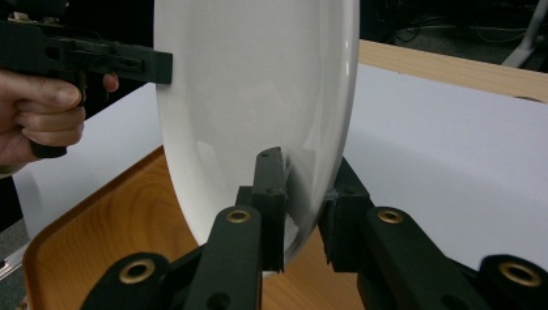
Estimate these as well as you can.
Query: Say which is nearer to the lens: the surface at [437, 136] or the surface at [181, 89].
Result: the surface at [181, 89]
Query: Give me the direct distance from the surface at [373, 242] to the surface at [41, 62].
Result: about 24.1 cm
Query: Would you say the surface at [49, 209] or the surface at [41, 62] is farther from the camera?
Result: the surface at [49, 209]
Query: how far away is the surface at [119, 162] from the camera in this shot
Result: about 40.9 cm
Query: From this vantage point, how far off is the surface at [373, 242]?
Result: about 6.5 cm
Query: depth from camera for the surface at [339, 144]
Result: about 7.1 cm
